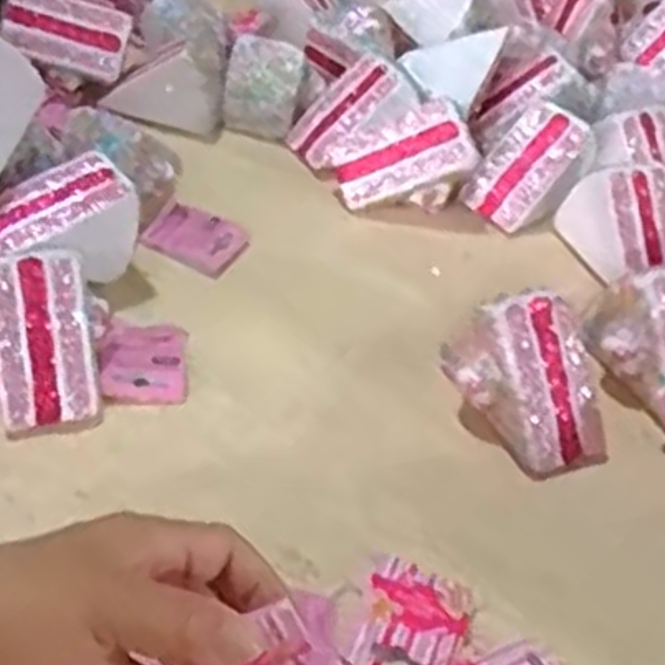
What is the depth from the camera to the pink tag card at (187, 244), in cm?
63.3
